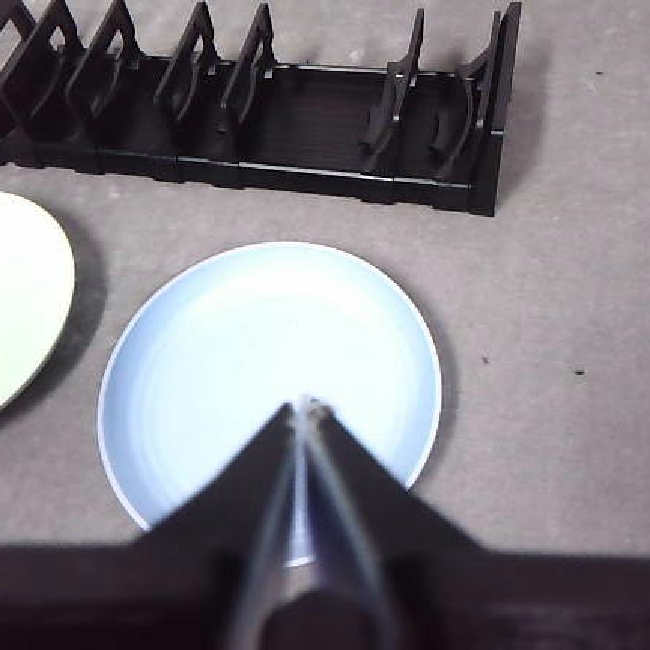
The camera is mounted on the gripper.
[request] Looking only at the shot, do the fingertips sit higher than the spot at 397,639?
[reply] yes
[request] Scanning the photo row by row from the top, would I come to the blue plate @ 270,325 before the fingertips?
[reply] yes
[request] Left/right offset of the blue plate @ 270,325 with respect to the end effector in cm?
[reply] 2.5 cm to the left
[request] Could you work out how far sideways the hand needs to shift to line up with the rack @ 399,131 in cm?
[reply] 6.0 cm to the right
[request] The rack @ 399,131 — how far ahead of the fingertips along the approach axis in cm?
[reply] 34.0 cm
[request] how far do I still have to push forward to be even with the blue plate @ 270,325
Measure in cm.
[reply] 28.4 cm
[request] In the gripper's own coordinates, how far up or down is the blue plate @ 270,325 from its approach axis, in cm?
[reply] 11.0 cm down
